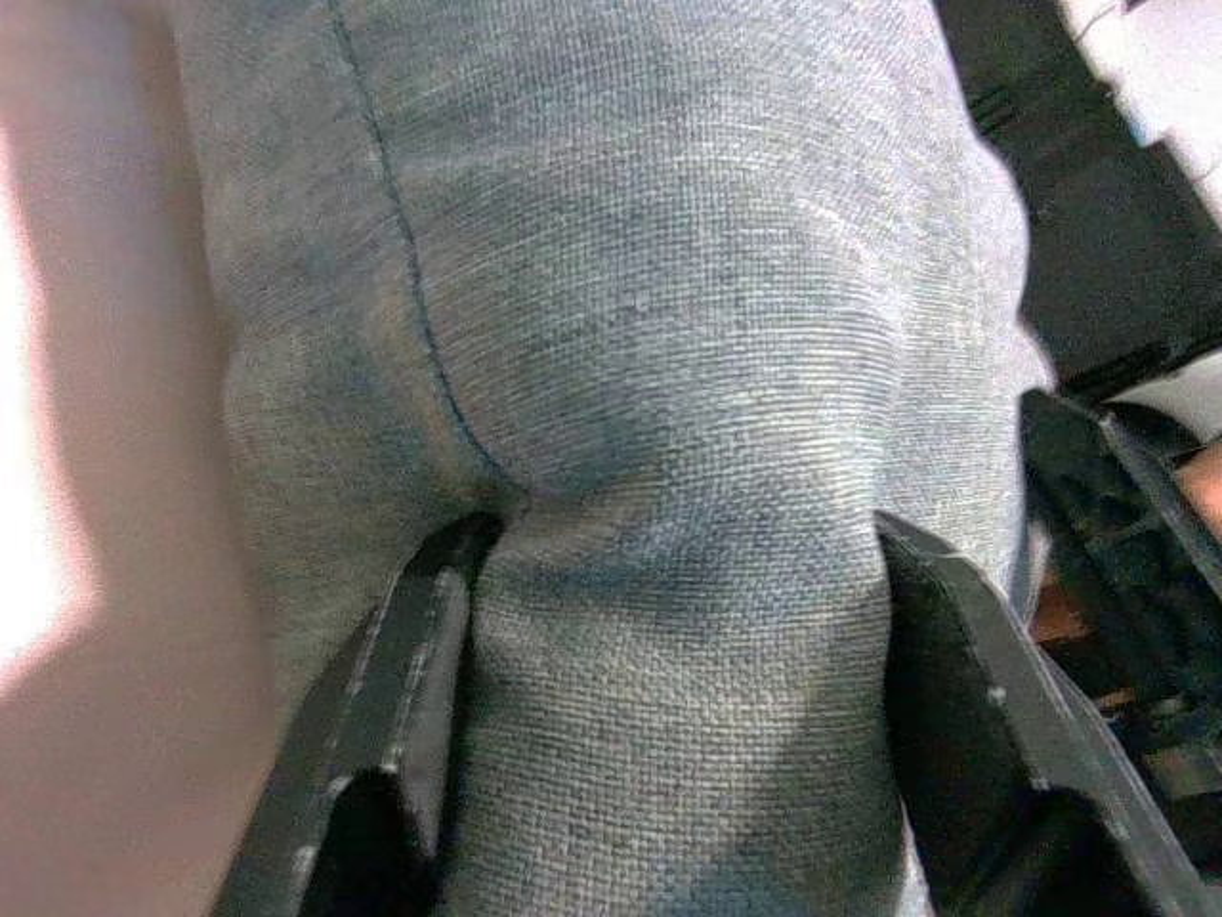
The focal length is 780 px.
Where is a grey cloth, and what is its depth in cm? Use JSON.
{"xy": [646, 281], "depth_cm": 8.1}
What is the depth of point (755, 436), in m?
0.08
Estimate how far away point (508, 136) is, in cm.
8.8
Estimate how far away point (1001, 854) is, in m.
0.07
